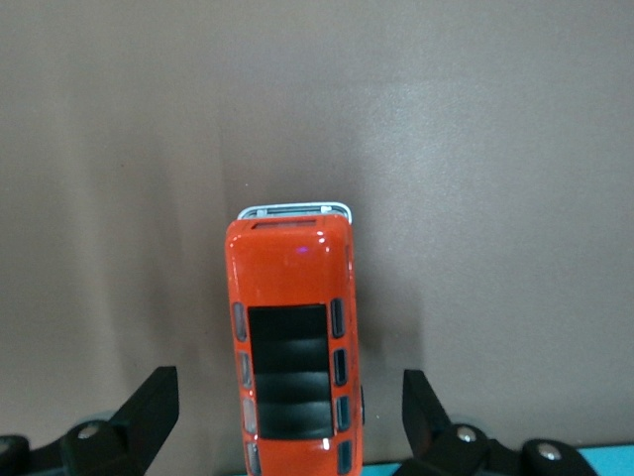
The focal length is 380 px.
Q1. From this vantage point, how far off is the bus at x=291, y=338? Report lengths in cm.
A1. The photo places the bus at x=291, y=338 at a depth of 12.6 centimetres.

Q2. Compared with the spot at x=162, y=128, is the spot at x=259, y=306 closer to the camera? (Y/N)
A2. Y

Q3. What is the distance between the spot at x=372, y=331 and the bus at x=291, y=338, measured point to point? Report lengths in cm.
A3. The distance from the spot at x=372, y=331 to the bus at x=291, y=338 is 6.5 centimetres.

Q4. How long would a straight line from the spot at x=103, y=134 to the spot at x=259, y=306 be? Report lengths in cm.
A4. Taking depth into account, the spot at x=103, y=134 and the spot at x=259, y=306 are 11.5 centimetres apart.

Q5. Judging from the image, how far is the spot at x=204, y=98 from the spot at x=487, y=76? Report lengths in cm.
A5. The Euclidean distance from the spot at x=204, y=98 to the spot at x=487, y=76 measures 12.2 centimetres.

Q6. Checking: how far is the spot at x=530, y=239 from the spot at x=162, y=128? Report lengths in cm.
A6. The Euclidean distance from the spot at x=530, y=239 to the spot at x=162, y=128 measures 17.2 centimetres.

Q7. Find the depth of the spot at x=530, y=239. Report lengths in cm.
A7. The spot at x=530, y=239 sits 17.1 centimetres from the camera.

